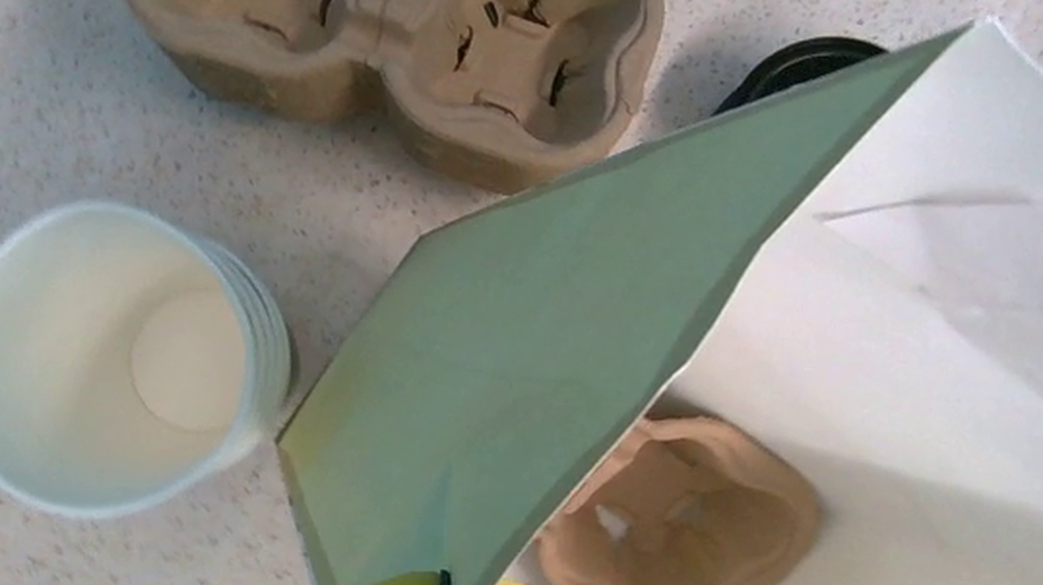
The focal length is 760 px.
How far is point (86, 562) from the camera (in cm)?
37.8
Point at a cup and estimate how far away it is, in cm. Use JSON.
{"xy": [119, 355], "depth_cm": 29.8}
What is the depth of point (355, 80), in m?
0.313
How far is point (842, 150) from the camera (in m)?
0.087
